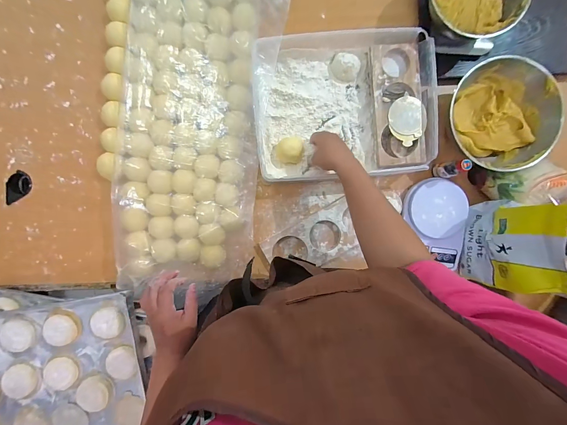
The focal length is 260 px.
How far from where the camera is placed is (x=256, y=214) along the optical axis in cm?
58.7

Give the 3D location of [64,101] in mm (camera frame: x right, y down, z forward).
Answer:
(-485, -247, 576)

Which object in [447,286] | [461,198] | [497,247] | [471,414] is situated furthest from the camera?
[461,198]

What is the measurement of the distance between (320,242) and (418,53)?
452mm

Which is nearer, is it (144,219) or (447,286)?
(447,286)

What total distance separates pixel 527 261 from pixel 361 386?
1.471 ft

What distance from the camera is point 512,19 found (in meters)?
0.502

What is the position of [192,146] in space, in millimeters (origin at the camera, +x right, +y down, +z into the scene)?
(-190, -138, 543)

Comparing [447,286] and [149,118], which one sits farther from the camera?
[149,118]

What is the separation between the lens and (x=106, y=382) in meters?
0.539

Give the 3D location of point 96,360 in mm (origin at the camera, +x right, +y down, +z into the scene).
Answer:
(-391, 310, 543)

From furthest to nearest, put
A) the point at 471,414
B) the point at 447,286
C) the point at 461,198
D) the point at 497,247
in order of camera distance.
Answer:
1. the point at 461,198
2. the point at 497,247
3. the point at 447,286
4. the point at 471,414

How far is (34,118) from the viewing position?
1.893 ft

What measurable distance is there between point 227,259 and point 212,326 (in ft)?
0.891

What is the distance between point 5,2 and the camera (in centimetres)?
57.5

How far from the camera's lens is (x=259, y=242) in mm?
585

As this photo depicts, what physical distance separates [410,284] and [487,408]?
0.113m

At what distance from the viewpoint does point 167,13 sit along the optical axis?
0.538 m

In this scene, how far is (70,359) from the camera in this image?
21.24 inches

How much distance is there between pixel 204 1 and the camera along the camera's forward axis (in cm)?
55.3

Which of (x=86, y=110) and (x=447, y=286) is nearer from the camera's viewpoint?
(x=447, y=286)

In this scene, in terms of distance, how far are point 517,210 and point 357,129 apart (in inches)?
12.93

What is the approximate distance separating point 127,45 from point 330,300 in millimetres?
631
